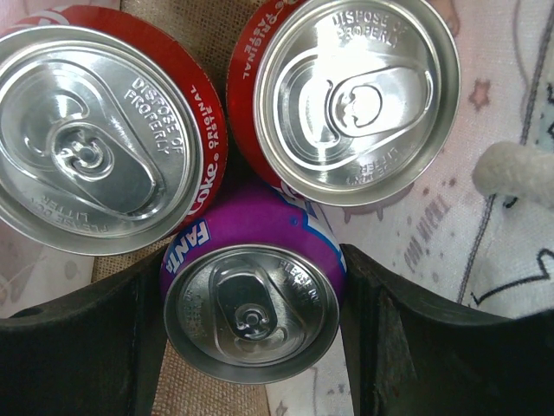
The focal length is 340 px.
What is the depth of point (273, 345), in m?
0.107
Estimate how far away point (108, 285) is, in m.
0.094
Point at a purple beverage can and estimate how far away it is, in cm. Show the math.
Location: (253, 276)
Endpoints: (162, 269), (342, 295)
Size in pixels = √((342 − 162)² + (295 − 269)²) = 182 px
Real size ≈ 5.6 cm
Depth = focal length × real size / size in pixels = 340 × 5.6 / 182 = 10.5 cm
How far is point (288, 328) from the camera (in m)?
0.105
